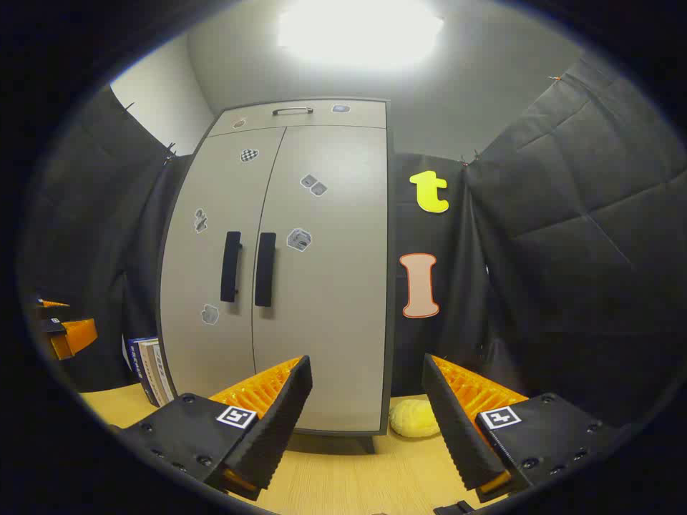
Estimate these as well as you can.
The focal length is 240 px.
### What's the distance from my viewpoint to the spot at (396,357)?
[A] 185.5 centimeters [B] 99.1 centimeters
[B] 99.1 centimeters

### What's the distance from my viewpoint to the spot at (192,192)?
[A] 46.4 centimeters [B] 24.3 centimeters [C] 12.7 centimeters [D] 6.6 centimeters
[A] 46.4 centimeters

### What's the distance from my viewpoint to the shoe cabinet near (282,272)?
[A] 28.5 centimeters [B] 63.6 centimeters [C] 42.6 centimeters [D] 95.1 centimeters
[C] 42.6 centimeters

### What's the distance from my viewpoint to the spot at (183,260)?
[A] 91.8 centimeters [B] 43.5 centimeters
[B] 43.5 centimeters

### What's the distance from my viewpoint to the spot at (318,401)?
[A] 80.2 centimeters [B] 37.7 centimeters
[B] 37.7 centimeters

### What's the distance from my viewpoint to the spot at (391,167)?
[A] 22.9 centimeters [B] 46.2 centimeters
[B] 46.2 centimeters

